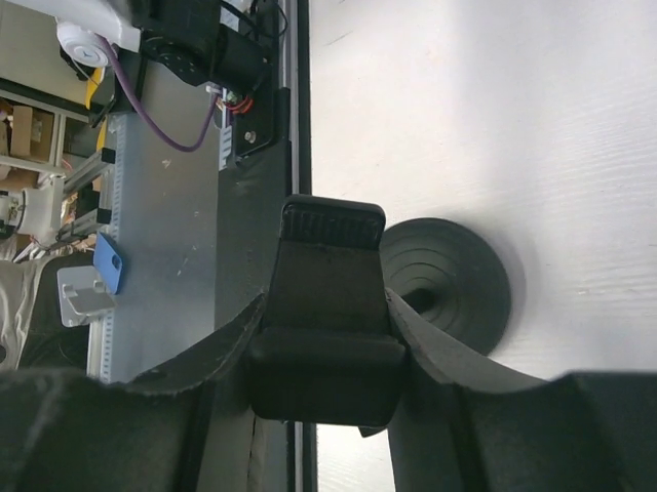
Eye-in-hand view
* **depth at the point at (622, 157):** 23.4 cm
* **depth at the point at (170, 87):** 65.7 cm
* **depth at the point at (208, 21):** 39.2 cm
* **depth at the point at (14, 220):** 91.0 cm
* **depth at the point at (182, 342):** 54.0 cm
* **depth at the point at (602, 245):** 23.6 cm
